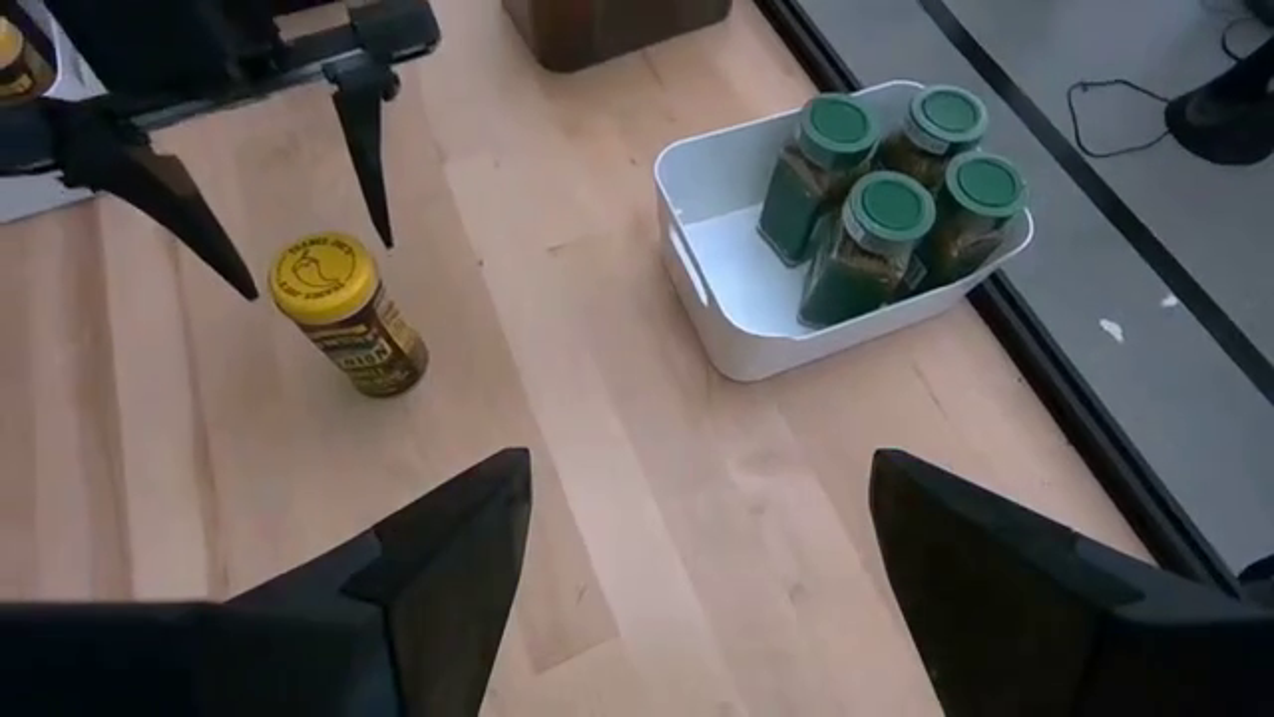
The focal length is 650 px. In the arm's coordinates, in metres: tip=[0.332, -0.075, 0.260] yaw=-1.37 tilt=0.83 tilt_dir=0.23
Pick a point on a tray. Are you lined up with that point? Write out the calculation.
Tray: at (737, 285)
Spot straight below the gripper: (669, 619)
Offset right in the picture ≈ 0.049 m
Offset up in the picture ≈ 0.209 m
Picture right, in the arm's axes = (cos(yaw), sin(yaw)) = (cos(-1.37), sin(-1.37)) = (0.199, -0.980)
Picture up, in the arm's axes = (-sin(yaw), cos(yaw)) = (0.980, 0.199)
Move = offset right · picture right + offset up · picture up = 0.049 · (0.199, -0.980) + 0.209 · (0.980, 0.199) = (0.215, -0.006) m
New position = tip + move = (0.332, -0.075) + (0.215, -0.006) = (0.547, -0.081) m
Distance to move = √(0.215² + (-0.006)²) = 0.215 m
Lined up (within 0.02 m)? 0.215 ≥ 0.02, so no
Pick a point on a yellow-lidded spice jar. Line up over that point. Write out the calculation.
Yellow-lidded spice jar: at (325, 277)
Spot straight below the gripper: (669, 619)
Offset right in the picture ≈ -0.165 m
Offset up in the picture ≈ 0.142 m
Picture right, in the arm's axes = (cos(yaw), sin(yaw)) = (cos(-1.37), sin(-1.37)) = (0.199, -0.980)
Picture up, in the arm's axes = (-sin(yaw), cos(yaw)) = (0.980, 0.199)
Move = offset right · picture right + offset up · picture up = -0.165 · (0.199, -0.980) + 0.142 · (0.980, 0.199) = (0.106, 0.190) m
New position = tip + move = (0.332, -0.075) + (0.106, 0.190) = (0.438, 0.115) m
Distance to move = √(0.106² + 0.190²) = 0.218 m
Already lined up (within 0.02 m)? 0.218 ≥ 0.02, so no
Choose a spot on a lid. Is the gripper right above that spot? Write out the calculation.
Lid: at (984, 178)
Spot straight below the gripper: (669, 619)
Offset right in the picture ≈ 0.168 m
Offset up in the picture ≈ 0.209 m
Picture right, in the arm's axes = (cos(yaw), sin(yaw)) = (cos(-1.37), sin(-1.37)) = (0.199, -0.980)
Picture up, in the arm's axes = (-sin(yaw), cos(yaw)) = (0.980, 0.199)
Move = offset right · picture right + offset up · picture up = 0.168 · (0.199, -0.980) + 0.209 · (0.980, 0.199) = (0.238, -0.123) m
New position = tip + move = (0.332, -0.075) + (0.238, -0.123) = (0.570, -0.198) m
Distance to move = √(0.238² + (-0.123)²) = 0.268 m
Lined up (within 0.02 m)? 0.268 ≥ 0.02, so no
